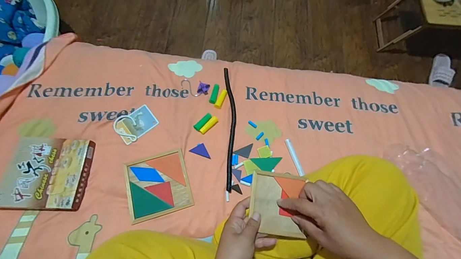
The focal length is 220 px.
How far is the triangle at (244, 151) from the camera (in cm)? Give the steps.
Endpoints: (233, 153), (253, 144)
Physical size ≈ 5.7 cm
Size in the image = √((253 − 233)² + (153 − 144)²) = 22 px
Depth = focal length × physical size ÷ size in the image = 220 × 5.7 ÷ 22 = 57.0 cm
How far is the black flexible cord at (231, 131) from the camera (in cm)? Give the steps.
Endpoints: (228, 69), (230, 192)
Physical size ≈ 33.1 cm
Size in the image = √((230 − 228)² + (192 − 69)²) = 123 px
Depth = focal length × physical size ÷ size in the image = 220 × 33.1 ÷ 123 = 59.2 cm
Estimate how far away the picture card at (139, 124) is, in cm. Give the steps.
Endpoints: (119, 135), (151, 110)
Physical size ≈ 10.7 cm
Size in the image = √((151 − 119)² + (135 − 110)²) = 41 px
Depth = focal length × physical size ÷ size in the image = 220 × 10.7 ÷ 41 = 57.4 cm
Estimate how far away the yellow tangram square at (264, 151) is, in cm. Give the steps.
Endpoints: (257, 151), (272, 151)
Physical size ≈ 3.8 cm
Size in the image = 272 − 257 = 15 px
Depth = focal length × physical size ÷ size in the image = 220 × 3.8 ÷ 15 = 55.7 cm
